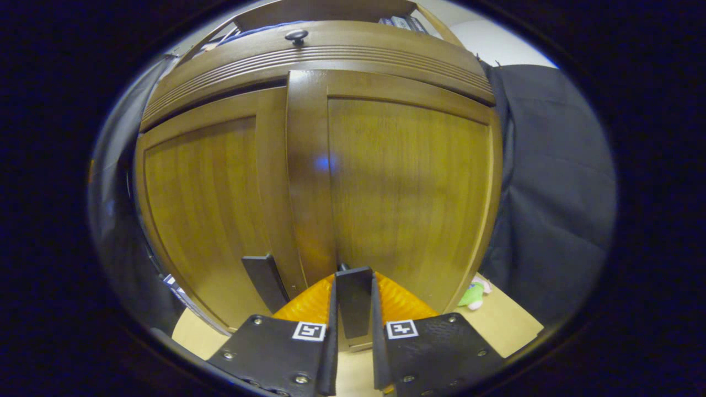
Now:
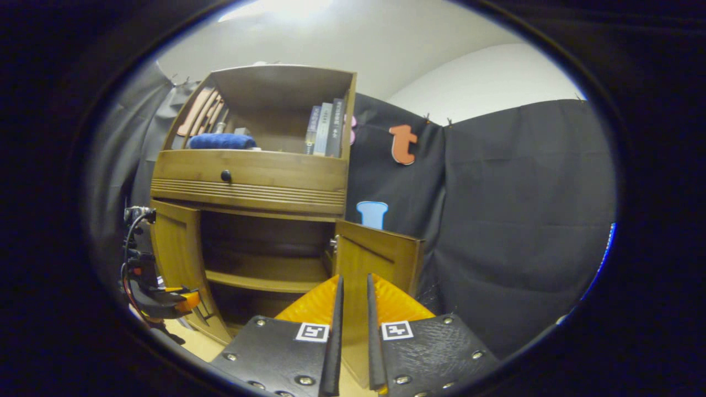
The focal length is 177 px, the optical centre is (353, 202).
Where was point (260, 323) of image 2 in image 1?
on the gripper
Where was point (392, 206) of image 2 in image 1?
hidden
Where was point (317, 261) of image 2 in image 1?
hidden
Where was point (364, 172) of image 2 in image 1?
hidden
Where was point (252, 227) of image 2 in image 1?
hidden
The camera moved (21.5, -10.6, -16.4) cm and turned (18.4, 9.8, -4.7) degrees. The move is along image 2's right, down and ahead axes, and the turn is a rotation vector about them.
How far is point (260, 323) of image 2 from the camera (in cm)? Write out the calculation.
Same point in image 1: it moves with the camera, so can't triangulate
Depth by eye ≈ 5.9 cm
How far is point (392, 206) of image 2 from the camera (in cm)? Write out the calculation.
Same point in image 1: hidden, so can't triangulate
Depth by eye ≈ 92.3 cm
